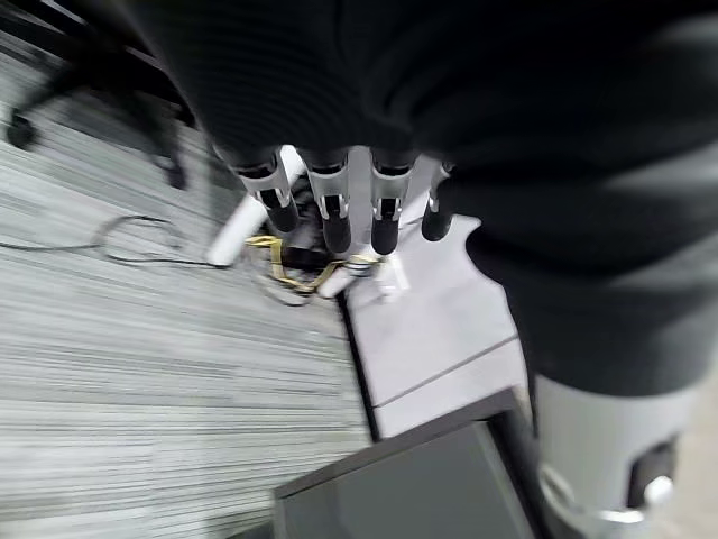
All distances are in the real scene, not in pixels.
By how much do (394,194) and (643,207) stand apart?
94 mm

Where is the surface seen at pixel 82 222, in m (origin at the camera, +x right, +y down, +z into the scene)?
(-0.588, -0.145, 0.723)

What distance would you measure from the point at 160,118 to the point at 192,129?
0.093 meters

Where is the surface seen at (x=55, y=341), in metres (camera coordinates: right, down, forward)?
(-0.519, 0.083, 0.582)

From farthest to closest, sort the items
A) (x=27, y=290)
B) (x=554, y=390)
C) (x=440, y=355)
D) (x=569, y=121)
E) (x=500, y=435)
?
(x=440, y=355) → (x=27, y=290) → (x=500, y=435) → (x=554, y=390) → (x=569, y=121)

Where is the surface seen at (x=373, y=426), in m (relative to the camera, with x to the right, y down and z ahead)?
(0.022, 0.359, 0.929)

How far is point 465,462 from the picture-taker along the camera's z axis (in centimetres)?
30.4

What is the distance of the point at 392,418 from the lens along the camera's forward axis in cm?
90.0

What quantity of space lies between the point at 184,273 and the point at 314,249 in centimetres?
36.9

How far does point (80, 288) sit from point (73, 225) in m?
0.152

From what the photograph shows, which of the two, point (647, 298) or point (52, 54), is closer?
point (647, 298)

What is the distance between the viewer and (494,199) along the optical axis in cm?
6.3

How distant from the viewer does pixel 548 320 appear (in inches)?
2.99

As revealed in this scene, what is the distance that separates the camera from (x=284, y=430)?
0.789m

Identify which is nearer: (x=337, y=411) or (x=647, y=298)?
(x=647, y=298)

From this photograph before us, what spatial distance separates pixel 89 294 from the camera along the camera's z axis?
0.659m

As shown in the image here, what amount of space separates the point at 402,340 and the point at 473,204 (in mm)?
879

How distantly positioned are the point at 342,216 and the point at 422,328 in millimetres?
775

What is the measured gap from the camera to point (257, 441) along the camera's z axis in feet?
2.402

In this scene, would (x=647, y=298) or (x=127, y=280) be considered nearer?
(x=647, y=298)

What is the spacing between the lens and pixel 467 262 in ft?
2.861

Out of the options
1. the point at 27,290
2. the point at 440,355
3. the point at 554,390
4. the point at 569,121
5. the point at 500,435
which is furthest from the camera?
the point at 440,355

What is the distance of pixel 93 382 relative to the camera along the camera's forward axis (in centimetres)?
58.9
